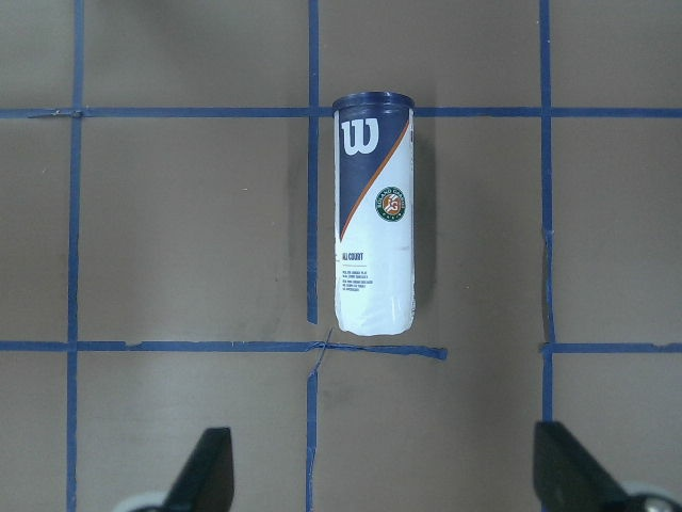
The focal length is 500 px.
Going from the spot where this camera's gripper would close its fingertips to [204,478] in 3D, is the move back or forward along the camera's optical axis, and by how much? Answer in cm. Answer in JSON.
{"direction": "back", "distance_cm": 4.2}

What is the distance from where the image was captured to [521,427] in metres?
0.497

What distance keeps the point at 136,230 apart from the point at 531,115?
0.415 meters

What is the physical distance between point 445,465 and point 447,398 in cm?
6.8

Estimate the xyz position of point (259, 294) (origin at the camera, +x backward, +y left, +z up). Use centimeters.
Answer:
(-50.1, 8.4, -3.7)

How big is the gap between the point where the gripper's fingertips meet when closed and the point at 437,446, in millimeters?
372

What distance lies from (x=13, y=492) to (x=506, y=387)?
51.2 cm

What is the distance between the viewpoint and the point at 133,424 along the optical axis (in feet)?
1.639

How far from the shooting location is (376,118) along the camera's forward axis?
1.397 ft

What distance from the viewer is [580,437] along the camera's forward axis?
19.55 inches

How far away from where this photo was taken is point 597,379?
49.7 cm

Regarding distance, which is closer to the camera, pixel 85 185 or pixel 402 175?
pixel 402 175

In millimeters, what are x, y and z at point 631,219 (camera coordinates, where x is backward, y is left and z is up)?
(-498, -291, 39)

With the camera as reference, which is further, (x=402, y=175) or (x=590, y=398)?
(x=590, y=398)

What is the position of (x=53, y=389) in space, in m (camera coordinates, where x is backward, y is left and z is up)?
(-0.500, 0.293, -0.134)

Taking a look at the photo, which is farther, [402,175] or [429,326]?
[429,326]

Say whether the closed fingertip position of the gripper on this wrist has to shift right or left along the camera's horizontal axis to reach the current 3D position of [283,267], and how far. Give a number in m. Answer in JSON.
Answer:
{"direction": "left", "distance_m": 0.071}

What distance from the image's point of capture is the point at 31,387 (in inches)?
19.69

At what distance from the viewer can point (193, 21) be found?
50.3cm

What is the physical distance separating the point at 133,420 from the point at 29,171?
0.275m

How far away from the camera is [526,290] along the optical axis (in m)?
0.498

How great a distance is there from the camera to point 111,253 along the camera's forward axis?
0.501 m

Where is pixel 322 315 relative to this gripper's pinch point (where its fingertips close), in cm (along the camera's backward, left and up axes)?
(-34.0, 3.3, 0.0)

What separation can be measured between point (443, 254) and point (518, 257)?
0.075 meters

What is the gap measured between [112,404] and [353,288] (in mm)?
279
